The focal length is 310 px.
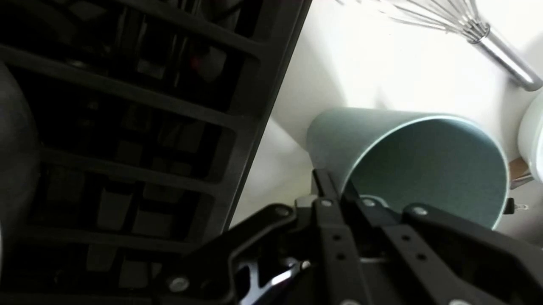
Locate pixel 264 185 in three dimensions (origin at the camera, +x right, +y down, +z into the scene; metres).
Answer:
(-0.009, 0.028, 0.278)

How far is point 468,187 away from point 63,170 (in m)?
0.27

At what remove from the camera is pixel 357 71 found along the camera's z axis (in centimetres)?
27.1

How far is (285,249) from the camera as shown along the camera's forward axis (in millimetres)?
122

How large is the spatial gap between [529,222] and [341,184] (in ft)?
1.40

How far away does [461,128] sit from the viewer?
0.17 metres

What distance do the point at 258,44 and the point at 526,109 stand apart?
32.7cm

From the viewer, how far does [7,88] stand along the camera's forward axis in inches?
5.21

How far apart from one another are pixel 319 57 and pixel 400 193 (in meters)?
0.12

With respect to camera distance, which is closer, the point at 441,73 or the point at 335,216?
the point at 335,216

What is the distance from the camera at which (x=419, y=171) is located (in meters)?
0.21

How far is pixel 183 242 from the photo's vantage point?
9.21 inches

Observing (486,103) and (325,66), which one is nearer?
(325,66)

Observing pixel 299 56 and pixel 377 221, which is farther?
pixel 299 56

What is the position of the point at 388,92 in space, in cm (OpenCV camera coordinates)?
(10.6, -5.7, 28.8)

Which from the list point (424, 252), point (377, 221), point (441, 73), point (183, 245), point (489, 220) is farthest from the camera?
point (441, 73)

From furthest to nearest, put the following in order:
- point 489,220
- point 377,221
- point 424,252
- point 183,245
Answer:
point 183,245 → point 489,220 → point 377,221 → point 424,252

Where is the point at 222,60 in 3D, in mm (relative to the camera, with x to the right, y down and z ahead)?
(-38, -70, 231)

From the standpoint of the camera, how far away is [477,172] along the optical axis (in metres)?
0.17

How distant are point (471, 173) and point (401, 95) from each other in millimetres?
134

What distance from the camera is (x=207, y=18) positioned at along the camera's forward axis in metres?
0.22

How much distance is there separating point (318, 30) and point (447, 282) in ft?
0.71

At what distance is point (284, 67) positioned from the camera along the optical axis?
0.25 m
